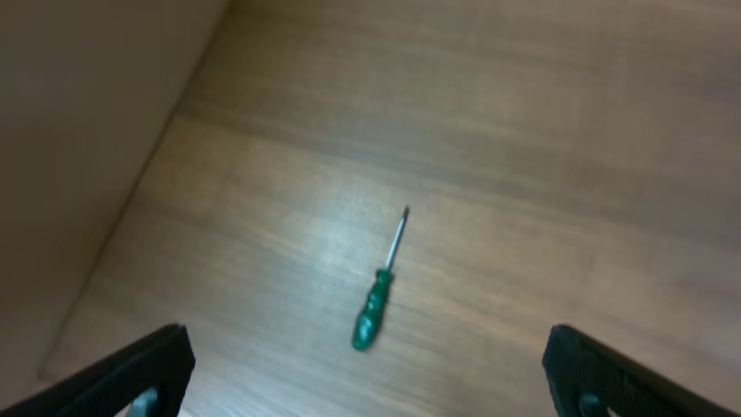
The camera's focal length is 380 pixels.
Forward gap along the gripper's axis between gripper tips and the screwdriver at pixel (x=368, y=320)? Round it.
0.18 m
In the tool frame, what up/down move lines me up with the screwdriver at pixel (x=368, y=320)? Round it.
0.16 m down
